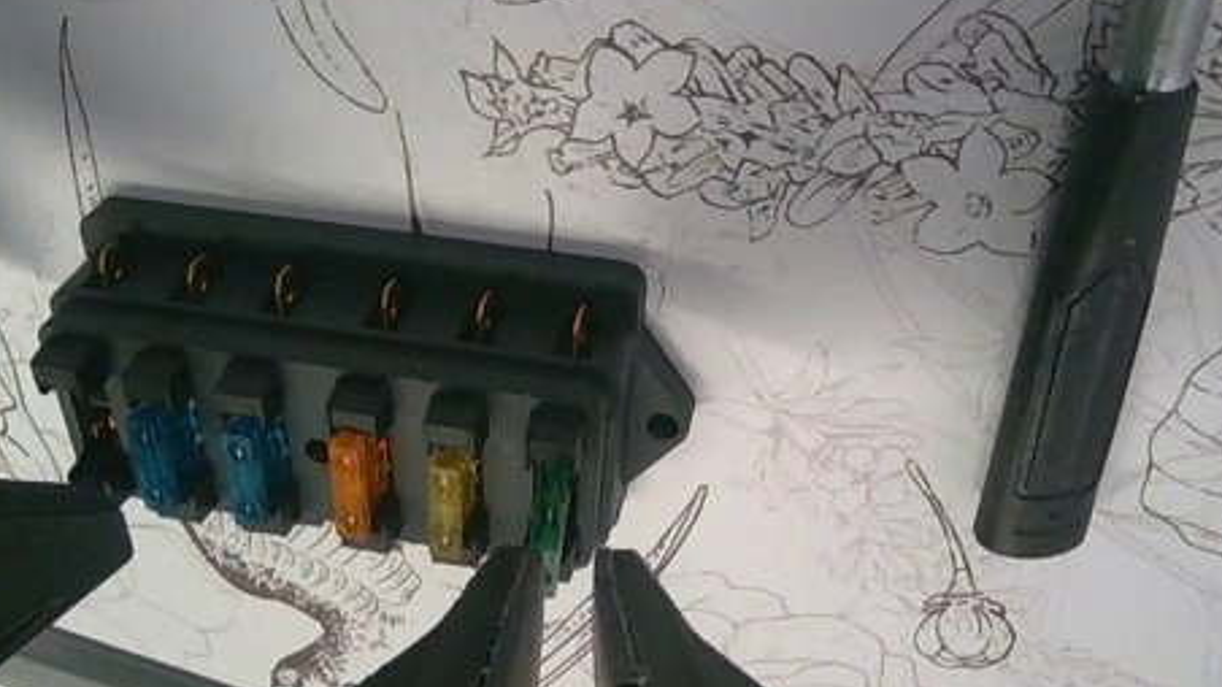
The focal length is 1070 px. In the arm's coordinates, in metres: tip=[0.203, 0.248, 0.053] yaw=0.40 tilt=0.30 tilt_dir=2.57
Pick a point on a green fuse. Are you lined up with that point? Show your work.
Green fuse: pixel (552, 480)
Spot straight below the gripper: (560, 509)
Offset right in the image ≈ -0.001 m
Offset up in the image ≈ 0.005 m
Image right, in the arm's axes = (cos(yaw), sin(yaw)) = (cos(0.40), sin(0.40)) = (0.921, 0.389)
Image up, in the arm's axes = (-sin(yaw), cos(yaw)) = (-0.389, 0.921)
Move = offset right * image right + offset up * image up = -0.001 * (0.921, 0.389) + 0.005 * (-0.389, 0.921) = (-0.003, 0.004) m
New position = tip + move = (0.203, 0.248) + (-0.003, 0.004) = (0.200, 0.252) m
Distance to move = sqrt((-0.003)^2 + 0.004^2) = 0.005 m
Lined up (within 0.02 m)? 0.005 < 0.02, so yes
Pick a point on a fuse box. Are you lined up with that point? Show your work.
Fuse box: pixel (460, 398)
Spot straight below the gripper: (560, 509)
Offset right in the image ≈ -0.016 m
Offset up in the image ≈ 0.014 m
Image right, in the arm's axes = (cos(yaw), sin(yaw)) = (cos(0.40), sin(0.40)) = (0.921, 0.389)
Image up, in the arm's axes = (-sin(yaw), cos(yaw)) = (-0.389, 0.921)
Move = offset right * image right + offset up * image up = -0.016 * (0.921, 0.389) + 0.014 * (-0.389, 0.921) = (-0.020, 0.007) m
New position = tip + move = (0.203, 0.248) + (-0.020, 0.007) = (0.183, 0.255) m
Distance to move = sqrt((-0.020)^2 + 0.007^2) = 0.021 m
Lined up (within 0.02 m)? 0.021 >= 0.02, so no
